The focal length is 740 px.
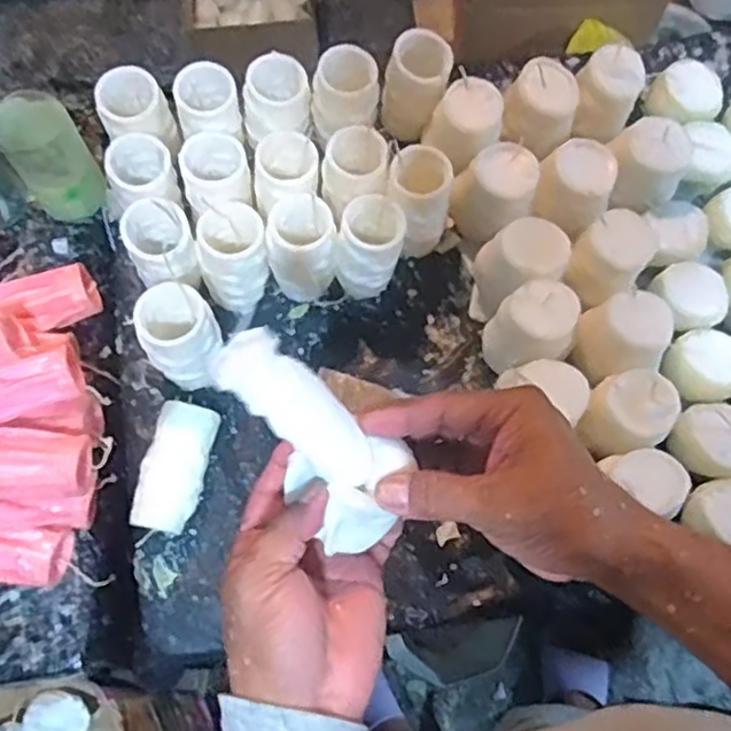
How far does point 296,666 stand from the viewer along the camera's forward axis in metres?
0.348

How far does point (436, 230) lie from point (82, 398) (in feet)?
1.199

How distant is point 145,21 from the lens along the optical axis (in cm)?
167.7

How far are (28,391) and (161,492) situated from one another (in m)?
0.142

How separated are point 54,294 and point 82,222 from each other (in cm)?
9.9

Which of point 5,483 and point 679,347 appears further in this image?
point 679,347

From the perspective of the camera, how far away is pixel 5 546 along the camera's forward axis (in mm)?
629

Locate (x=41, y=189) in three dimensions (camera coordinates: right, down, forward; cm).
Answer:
(-31.3, -17.0, 71.5)

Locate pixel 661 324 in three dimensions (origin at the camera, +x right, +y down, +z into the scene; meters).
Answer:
(0.265, -0.037, 0.652)

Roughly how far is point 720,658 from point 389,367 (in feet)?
1.405

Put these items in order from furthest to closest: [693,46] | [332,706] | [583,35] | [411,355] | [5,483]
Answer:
1. [583,35]
2. [693,46]
3. [411,355]
4. [5,483]
5. [332,706]

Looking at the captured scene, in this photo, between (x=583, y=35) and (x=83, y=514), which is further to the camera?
(x=583, y=35)

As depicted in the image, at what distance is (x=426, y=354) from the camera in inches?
28.98

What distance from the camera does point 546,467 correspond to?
1.198ft

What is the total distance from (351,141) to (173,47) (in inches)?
45.53

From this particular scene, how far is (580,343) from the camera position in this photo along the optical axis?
2.284ft

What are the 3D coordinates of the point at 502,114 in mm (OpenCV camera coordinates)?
(136, -250, 723)

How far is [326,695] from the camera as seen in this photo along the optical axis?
13.89 inches

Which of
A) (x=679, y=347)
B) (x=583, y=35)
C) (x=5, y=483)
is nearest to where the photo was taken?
(x=5, y=483)

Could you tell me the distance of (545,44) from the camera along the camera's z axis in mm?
1305

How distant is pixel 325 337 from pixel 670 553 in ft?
1.460

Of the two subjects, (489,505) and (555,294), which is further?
(555,294)

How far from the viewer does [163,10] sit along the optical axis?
1.676 m
